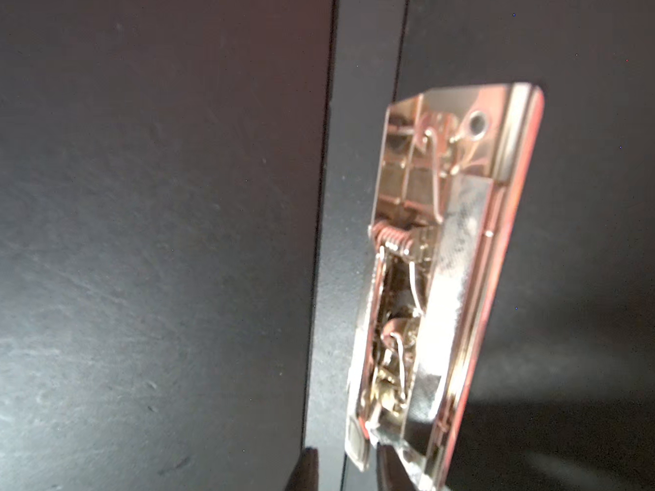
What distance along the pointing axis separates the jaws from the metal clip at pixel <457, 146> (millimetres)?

16 millimetres in the pointing direction.

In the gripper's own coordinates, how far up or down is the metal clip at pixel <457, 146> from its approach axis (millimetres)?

Move the gripper 78 millimetres up.

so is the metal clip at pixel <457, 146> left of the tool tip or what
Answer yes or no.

No.

